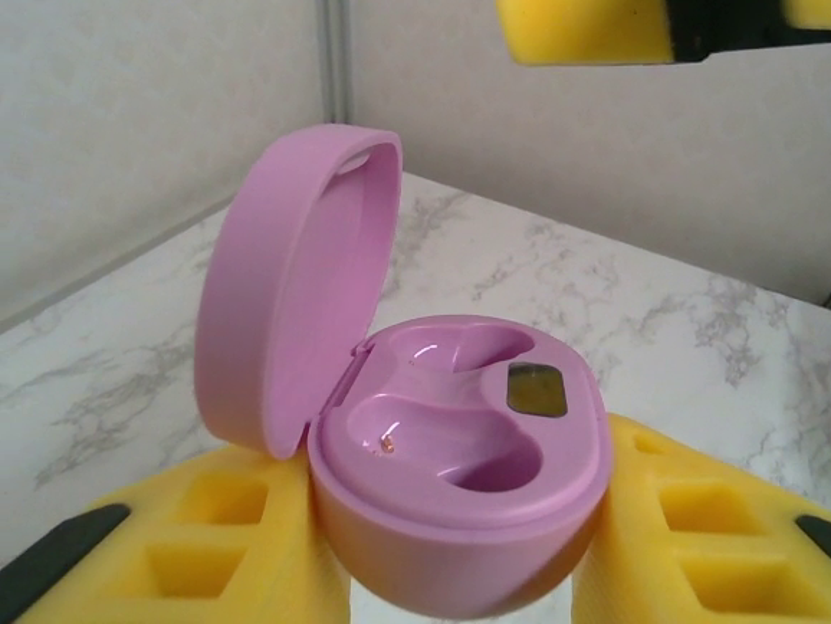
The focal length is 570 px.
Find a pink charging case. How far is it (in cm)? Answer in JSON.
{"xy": [453, 433], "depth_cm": 7.5}
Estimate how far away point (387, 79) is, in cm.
82.3
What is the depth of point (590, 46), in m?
0.14
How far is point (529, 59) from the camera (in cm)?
13.0
